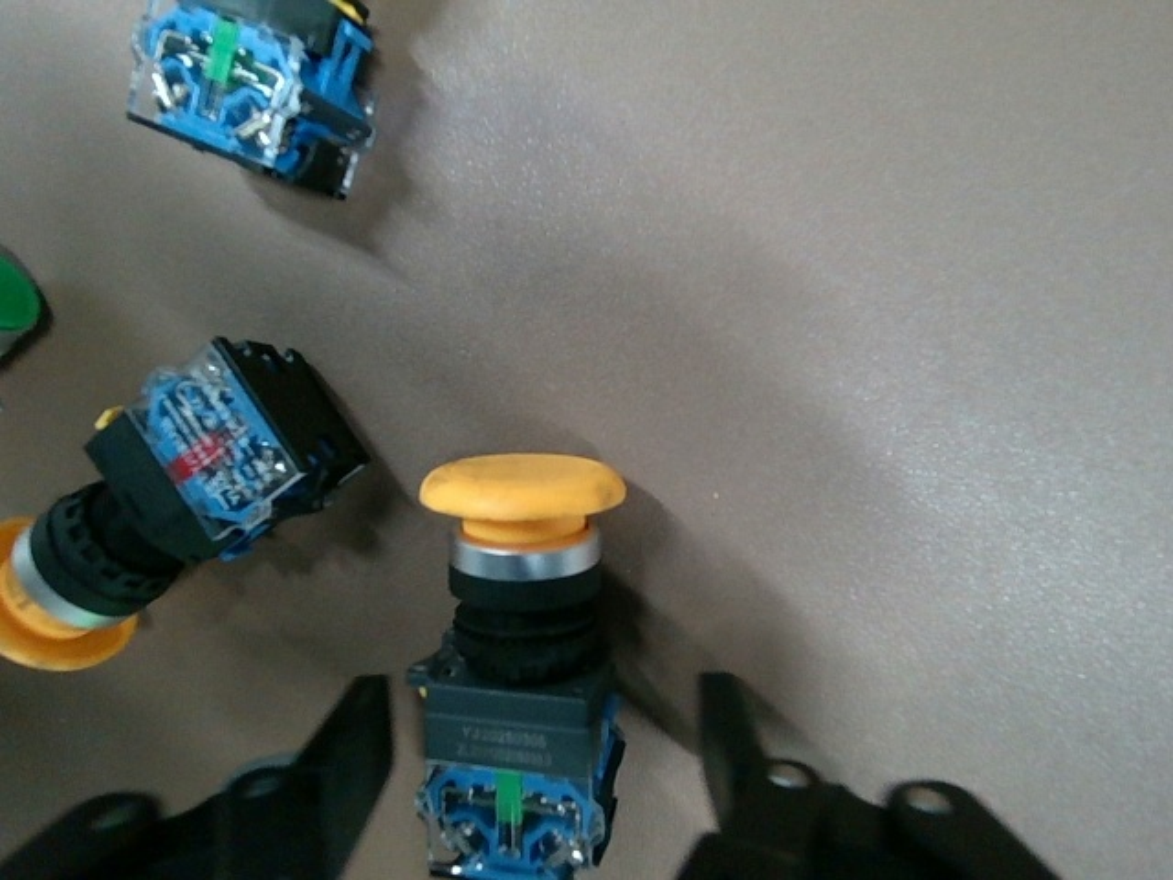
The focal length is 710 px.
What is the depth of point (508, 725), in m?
0.13
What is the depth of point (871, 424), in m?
0.14
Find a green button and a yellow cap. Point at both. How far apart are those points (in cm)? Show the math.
Green button: at (19, 292), depth ~ 16.9 cm
Yellow cap: at (519, 499), depth ~ 12.5 cm
Gap in the image plane ~ 13.3 cm
Depth gap = 16.9 - 12.5 = 4.4 cm
Total distance = sqrt(gap in the image plane**2 + depth gap**2) = sqrt(13.3**2 + 4.4**2) = 14.0 cm
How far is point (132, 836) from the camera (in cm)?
9.8
